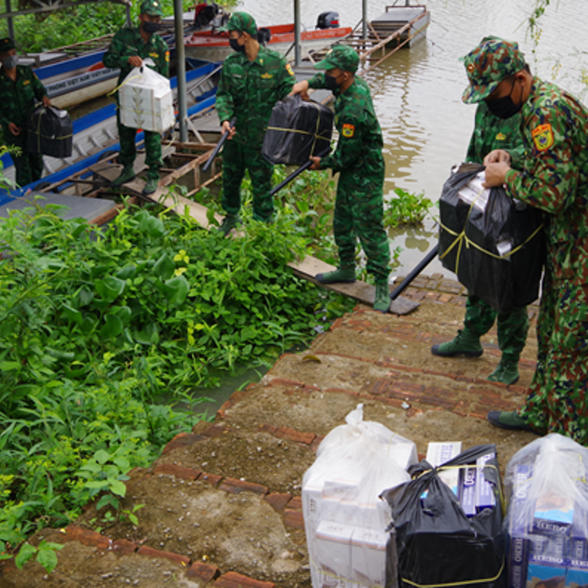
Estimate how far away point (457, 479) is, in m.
2.008
